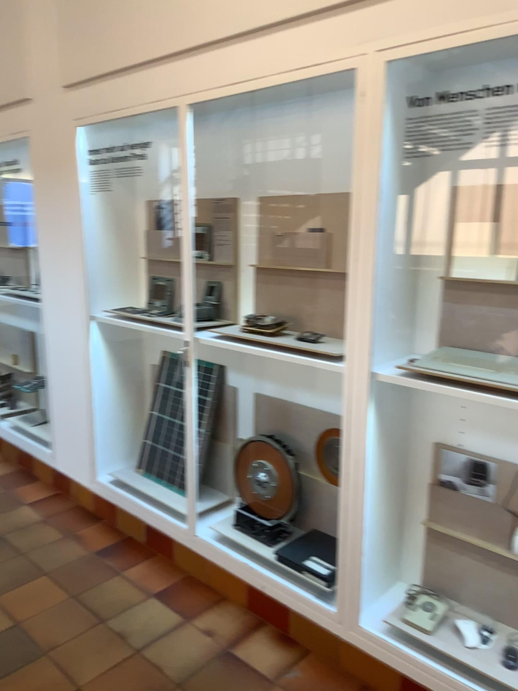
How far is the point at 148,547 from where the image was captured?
2.92 metres

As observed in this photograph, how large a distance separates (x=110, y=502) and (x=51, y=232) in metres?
1.57

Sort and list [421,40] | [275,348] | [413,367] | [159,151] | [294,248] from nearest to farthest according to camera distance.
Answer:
[421,40]
[413,367]
[275,348]
[294,248]
[159,151]

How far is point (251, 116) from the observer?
262 cm

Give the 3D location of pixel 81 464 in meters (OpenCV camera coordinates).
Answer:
(-1.06, 0.76, 3.43)

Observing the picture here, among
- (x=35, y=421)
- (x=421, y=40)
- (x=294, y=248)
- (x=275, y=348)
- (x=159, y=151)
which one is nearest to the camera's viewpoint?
(x=421, y=40)

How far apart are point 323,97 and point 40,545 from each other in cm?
255

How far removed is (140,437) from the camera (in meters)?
3.51

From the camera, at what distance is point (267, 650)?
2.26m

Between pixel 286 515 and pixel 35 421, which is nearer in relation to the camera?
pixel 286 515

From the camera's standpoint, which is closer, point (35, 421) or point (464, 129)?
point (464, 129)

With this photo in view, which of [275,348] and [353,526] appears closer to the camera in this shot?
[353,526]

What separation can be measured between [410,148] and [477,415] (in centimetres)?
100

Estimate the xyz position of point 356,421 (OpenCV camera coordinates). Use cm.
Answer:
(34, 29, 199)

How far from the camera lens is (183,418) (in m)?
2.64

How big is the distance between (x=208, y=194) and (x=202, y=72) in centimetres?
70

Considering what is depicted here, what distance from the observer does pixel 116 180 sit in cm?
321

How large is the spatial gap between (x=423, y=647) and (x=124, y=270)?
2408 mm

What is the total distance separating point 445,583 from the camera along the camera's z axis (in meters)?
2.23

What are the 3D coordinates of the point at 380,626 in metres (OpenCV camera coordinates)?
(0.46, 1.08, 2.15)

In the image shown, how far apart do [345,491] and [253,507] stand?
766 millimetres

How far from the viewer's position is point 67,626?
236 centimetres

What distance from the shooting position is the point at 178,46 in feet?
7.60
